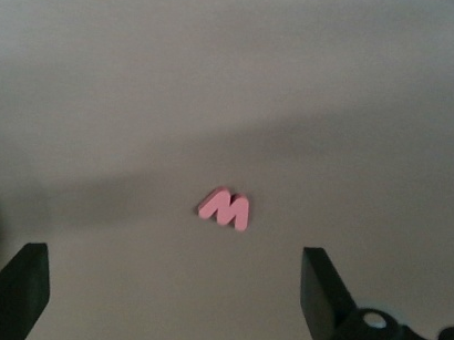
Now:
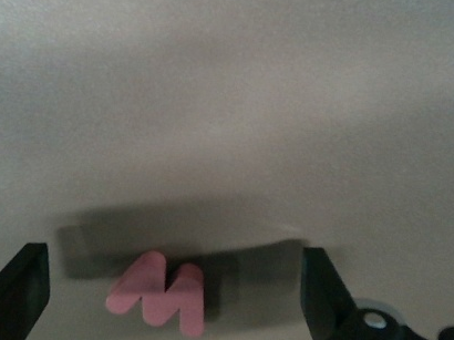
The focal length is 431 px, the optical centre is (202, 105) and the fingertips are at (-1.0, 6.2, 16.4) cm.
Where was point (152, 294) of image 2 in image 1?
[223, 207]
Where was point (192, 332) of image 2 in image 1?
[240, 228]
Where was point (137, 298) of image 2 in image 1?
[215, 209]
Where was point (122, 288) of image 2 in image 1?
[208, 204]
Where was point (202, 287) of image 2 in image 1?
[248, 203]
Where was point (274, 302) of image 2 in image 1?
[280, 215]
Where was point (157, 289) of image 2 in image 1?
[226, 205]
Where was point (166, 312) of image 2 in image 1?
[229, 217]
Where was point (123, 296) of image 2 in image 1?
[208, 208]
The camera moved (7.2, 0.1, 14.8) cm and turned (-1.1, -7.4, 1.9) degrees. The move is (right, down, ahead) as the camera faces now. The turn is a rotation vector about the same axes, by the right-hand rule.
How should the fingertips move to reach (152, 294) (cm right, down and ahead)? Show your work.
Same point in image 1: (223, 207)
Lens distortion: small
Without the rotation = (223, 207) rotated by (1.1, 7.4, -1.9) degrees = (283, 198)
Shift in x = 283 - 152 = 131 px
Pixels from centre = 283 - 202 = 81 px
Depth = (focal length · move right - pixels from centre · move ahead) / shift = (431 · 7.2 - 81 · 14.8) / 131 = (3103.2 - 1198.8) / 131 = 1904.4 / 131 = 14.5 cm
Right of the camera = (x - centre x) · depth / focal length = (152 - 202) · 14.5 / 431 = -1.7 cm
Down from the camera = (y - centre y) · depth / focal length = (294 - 105) · 14.5 / 431 = 6.4 cm
From the fingertips = (right, down, depth) - fingertips = (-1.7, 6.4, 14.5) - (-1.0, 6.2, 16.4) = (-0.7, 0.2, -1.9) cm
Would the fingertips close on that exact spot? yes
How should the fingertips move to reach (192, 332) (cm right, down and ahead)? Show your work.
Same point in image 1: (240, 228)
Lens distortion: small
Without the rotation = (240, 228) rotated by (1.1, 7.4, -1.9) degrees = (301, 219)
Shift in y = 219 - 332 = -113 px
Pixels from centre = 219 - 105 = 114 px
Depth = (focal length · move down - pixels from centre · move ahead) / shift = (431 · 0.1 - 114 · 14.8) / (-113) = (43.1 - 1687.2) / (-113) = -1644.1 / (-113) = 14.5 cm
Right of the camera = (x - centre x) · depth / focal length = (192 - 202) · 14.5 / 431 = -0.3 cm
Down from the camera = (y - centre y) · depth / focal length = (332 - 105) · 14.5 / 431 = 7.6 cm
From the fingertips = (right, down, depth) - fingertips = (-0.3, 7.6, 14.5) - (-1.0, 6.2, 16.4) = (0.7, 1.4, -1.9) cm
Would the fingertips close on that exact spot? maybe
